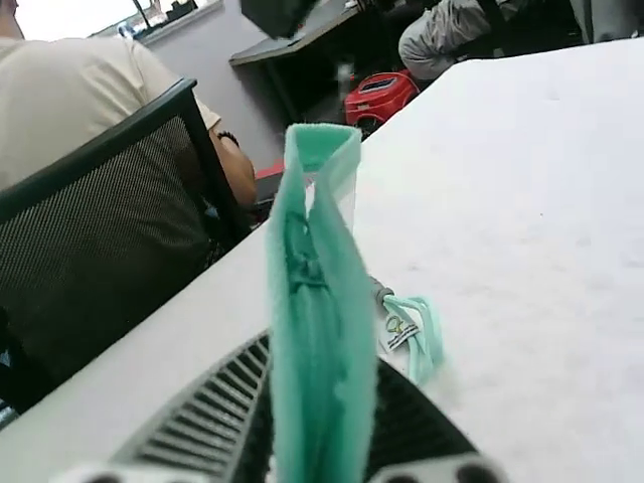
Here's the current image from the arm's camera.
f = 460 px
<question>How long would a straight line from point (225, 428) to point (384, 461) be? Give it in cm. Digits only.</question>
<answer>3.0</answer>
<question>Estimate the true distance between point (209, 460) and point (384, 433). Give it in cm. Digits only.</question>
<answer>3.3</answer>
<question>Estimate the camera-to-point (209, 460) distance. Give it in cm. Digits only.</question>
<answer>8.1</answer>
